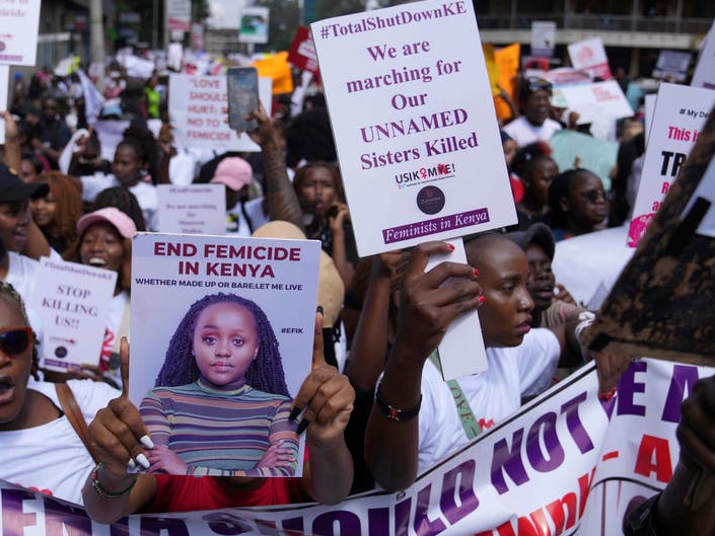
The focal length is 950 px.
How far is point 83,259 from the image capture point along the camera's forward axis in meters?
4.18

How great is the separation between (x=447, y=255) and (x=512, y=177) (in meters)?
4.75

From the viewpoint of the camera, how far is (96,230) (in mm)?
4227

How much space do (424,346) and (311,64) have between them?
9.60 m

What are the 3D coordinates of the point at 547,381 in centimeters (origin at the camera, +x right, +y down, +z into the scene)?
(65, 39, 336)

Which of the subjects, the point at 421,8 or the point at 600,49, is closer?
the point at 421,8

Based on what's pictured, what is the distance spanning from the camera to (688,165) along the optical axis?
1.43m

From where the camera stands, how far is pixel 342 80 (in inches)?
98.8

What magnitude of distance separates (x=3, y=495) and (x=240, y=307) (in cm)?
84

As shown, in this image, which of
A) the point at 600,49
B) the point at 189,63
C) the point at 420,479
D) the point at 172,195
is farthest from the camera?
the point at 189,63

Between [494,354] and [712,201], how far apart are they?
1.75 meters

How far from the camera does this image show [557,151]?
8039 millimetres

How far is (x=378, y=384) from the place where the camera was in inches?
90.5

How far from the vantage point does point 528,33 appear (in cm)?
6450

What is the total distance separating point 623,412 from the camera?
2785 millimetres

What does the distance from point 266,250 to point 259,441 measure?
42cm

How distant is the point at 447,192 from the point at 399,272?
271 millimetres

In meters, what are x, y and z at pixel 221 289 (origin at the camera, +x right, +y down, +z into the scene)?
(-0.30, 0.05, 2.08)

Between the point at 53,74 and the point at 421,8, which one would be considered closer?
the point at 421,8

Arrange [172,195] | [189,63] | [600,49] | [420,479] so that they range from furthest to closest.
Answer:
[189,63] → [600,49] → [172,195] → [420,479]

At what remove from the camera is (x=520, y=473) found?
8.34 feet

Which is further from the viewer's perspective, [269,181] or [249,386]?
[269,181]

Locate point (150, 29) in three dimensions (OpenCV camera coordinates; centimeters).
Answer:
(-1703, -1966, 7653)
